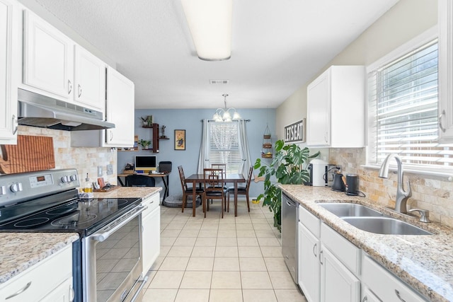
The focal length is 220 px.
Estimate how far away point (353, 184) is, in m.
2.129
